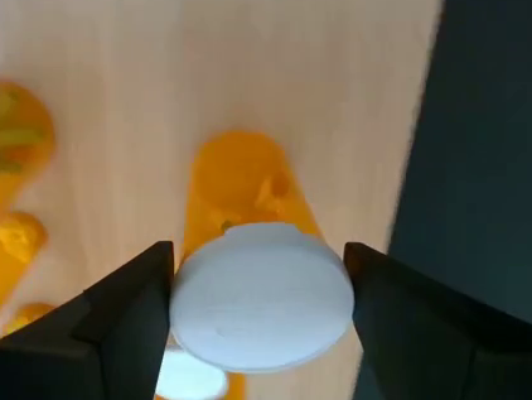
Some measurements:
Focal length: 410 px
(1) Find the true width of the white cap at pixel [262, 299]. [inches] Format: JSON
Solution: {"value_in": 1.6}
